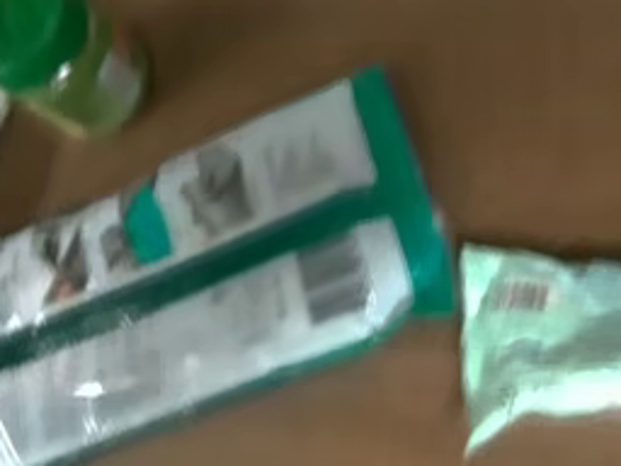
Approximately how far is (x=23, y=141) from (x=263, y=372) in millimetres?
230

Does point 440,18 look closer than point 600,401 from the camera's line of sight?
No

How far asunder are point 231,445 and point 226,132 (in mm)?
162

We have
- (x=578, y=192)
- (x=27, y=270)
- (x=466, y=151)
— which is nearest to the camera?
(x=578, y=192)

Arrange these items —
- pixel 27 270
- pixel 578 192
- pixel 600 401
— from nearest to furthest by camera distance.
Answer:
1. pixel 600 401
2. pixel 578 192
3. pixel 27 270

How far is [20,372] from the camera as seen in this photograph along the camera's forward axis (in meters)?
0.41

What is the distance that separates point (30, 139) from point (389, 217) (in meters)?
0.25

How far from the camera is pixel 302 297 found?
363mm

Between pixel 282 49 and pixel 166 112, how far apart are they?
0.251ft

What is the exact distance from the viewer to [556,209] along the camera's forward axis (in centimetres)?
34.8

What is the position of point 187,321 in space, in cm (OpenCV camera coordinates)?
(-5.8, 4.1, 38.5)

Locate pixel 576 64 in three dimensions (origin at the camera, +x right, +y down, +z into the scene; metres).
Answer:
(0.127, -0.081, 0.364)

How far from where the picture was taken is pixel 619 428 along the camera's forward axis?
31.3 cm

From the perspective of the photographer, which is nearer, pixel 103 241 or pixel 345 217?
pixel 345 217

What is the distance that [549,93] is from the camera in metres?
0.37

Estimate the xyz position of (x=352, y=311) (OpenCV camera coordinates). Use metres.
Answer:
(0.019, 0.034, 0.353)

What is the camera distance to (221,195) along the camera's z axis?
39.7 centimetres

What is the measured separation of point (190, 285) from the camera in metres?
0.39

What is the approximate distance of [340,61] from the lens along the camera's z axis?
0.42 metres

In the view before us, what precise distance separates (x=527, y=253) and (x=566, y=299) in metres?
0.04

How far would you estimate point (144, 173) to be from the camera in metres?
0.44

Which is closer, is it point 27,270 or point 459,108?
point 459,108

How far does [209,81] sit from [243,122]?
38mm
